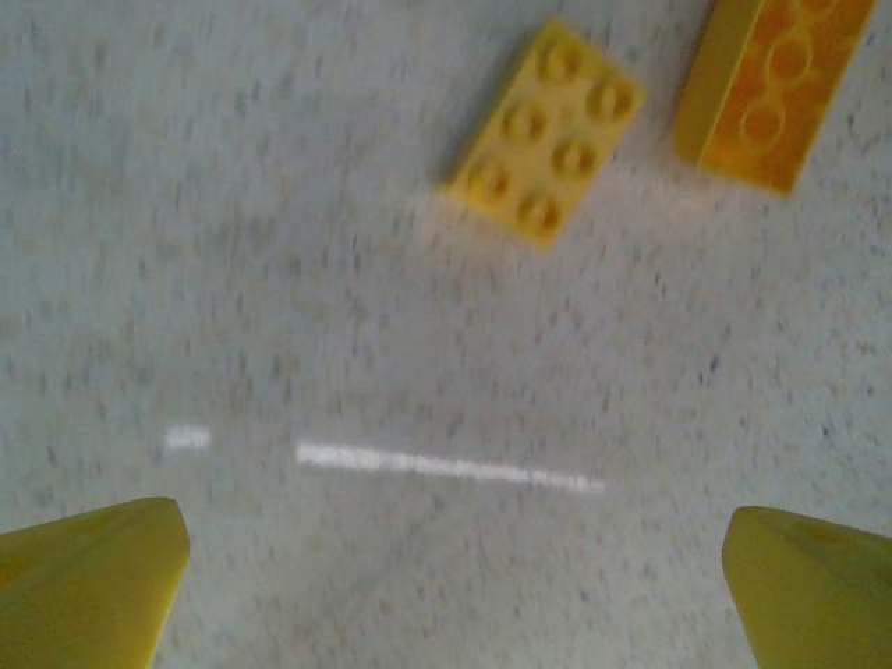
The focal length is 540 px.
Printed on a clear overhead transparency and flipped over, which side of the orange brick located at x=774, y=87 would the yellow brick located at x=547, y=135 show up on, left or right? Answer: Right.
Turn the picture a full 360 degrees. Is the yellow brick located at x=547, y=135 now to the left or right of the orange brick located at x=774, y=87? Answer: Left.
